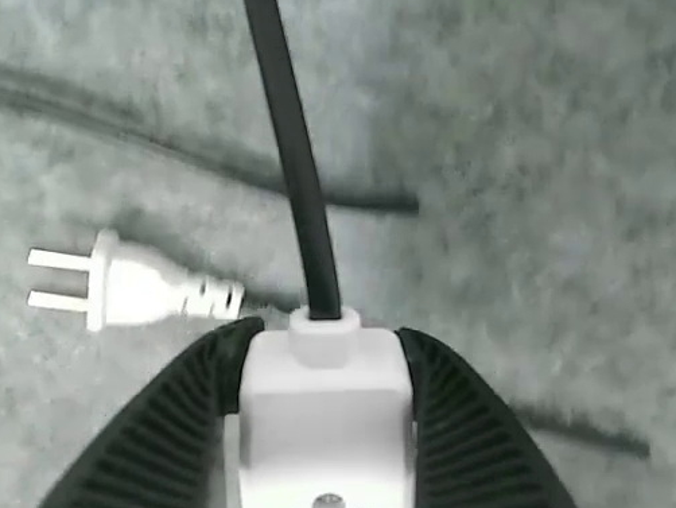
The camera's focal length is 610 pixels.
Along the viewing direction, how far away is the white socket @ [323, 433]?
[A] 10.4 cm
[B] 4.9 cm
[A]
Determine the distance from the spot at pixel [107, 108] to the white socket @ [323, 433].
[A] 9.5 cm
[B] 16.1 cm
[A]
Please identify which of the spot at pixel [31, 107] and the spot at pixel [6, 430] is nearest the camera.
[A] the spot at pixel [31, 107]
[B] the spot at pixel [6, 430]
[A]
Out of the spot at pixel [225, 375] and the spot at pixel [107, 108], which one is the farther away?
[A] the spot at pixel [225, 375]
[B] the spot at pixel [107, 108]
[B]
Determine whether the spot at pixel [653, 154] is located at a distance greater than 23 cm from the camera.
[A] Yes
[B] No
[B]
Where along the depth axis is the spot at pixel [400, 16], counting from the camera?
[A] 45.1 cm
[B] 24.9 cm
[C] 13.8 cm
[C]
